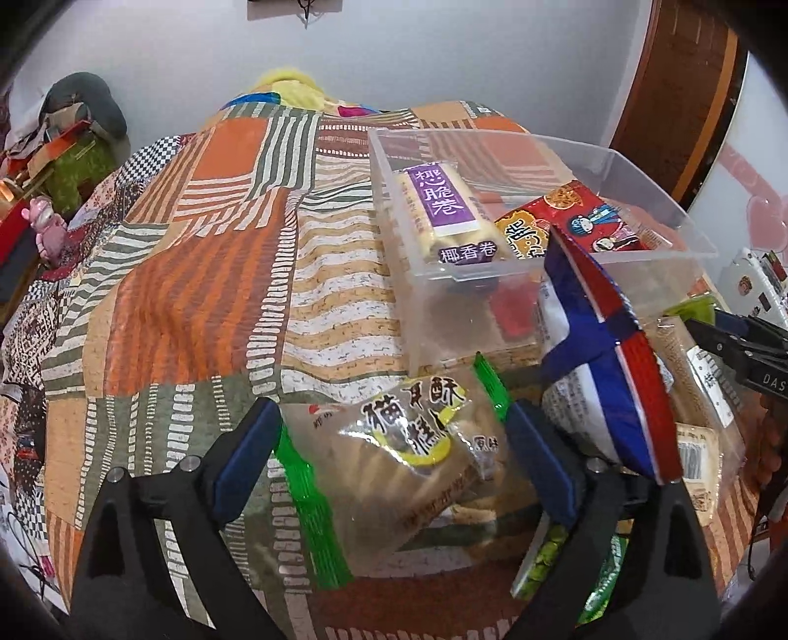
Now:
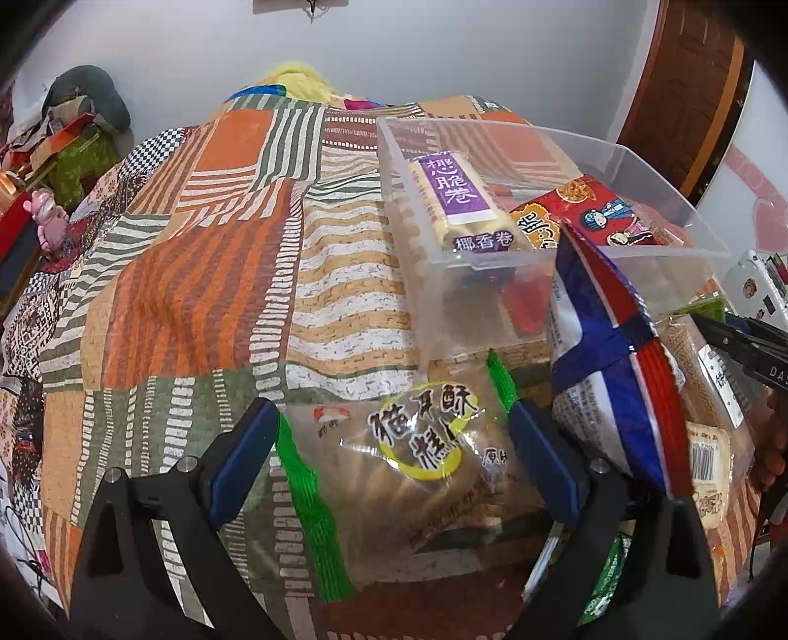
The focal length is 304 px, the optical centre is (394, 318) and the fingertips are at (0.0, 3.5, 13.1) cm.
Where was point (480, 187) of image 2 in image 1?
[466, 198]
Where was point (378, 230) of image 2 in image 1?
[370, 239]
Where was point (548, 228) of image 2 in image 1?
[535, 235]
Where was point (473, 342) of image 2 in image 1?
[461, 348]
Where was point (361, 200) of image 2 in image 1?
[353, 210]
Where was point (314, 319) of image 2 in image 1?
[309, 327]
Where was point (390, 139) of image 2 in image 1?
[379, 151]
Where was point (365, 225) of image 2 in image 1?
[357, 235]
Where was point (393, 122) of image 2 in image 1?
[384, 132]
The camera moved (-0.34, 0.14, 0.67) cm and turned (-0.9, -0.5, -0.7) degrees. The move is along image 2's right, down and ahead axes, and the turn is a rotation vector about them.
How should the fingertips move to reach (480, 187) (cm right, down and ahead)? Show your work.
Match in image 1: (466, 198)
Lens distortion: small
Without the rotation = (466, 198) rotated by (0.9, 0.5, 0.7) degrees = (471, 193)
Shift in x = 471 - 480 = -9 px, too small to triangulate
Depth by eye ≈ 13.9 cm
Right of the camera ≈ 4.4 cm
Down from the camera ≈ -6.6 cm
Offset = (right, down, depth) - fingertips = (4.4, -6.6, 13.9) - (0.0, 3.5, 13.1) = (4.4, -10.1, 0.8) cm
Is that point where the fingertips would close? no
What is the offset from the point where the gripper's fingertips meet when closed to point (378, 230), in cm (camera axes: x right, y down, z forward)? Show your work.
Match in image 1: (370, 239)
Lens distortion: small
Without the rotation = (370, 239) rotated by (0.9, 0.5, 0.7) degrees = (374, 234)
Shift in x = 374 - 378 = -4 px, too small to triangulate
Depth by eye ≈ 20.6 cm
Right of the camera = (x - centre x) · depth / focal length = (378 - 394) · 20.6 / 304 = -1.1 cm
Down from the camera = (y - centre y) · depth / focal length = (230 - 318) · 20.6 / 304 = -6.0 cm
Offset = (right, down, depth) - fingertips = (-1.1, -6.0, 20.6) - (0.0, 3.5, 13.1) = (-1.1, -9.5, 7.5) cm
Is that point where the fingertips would close? no
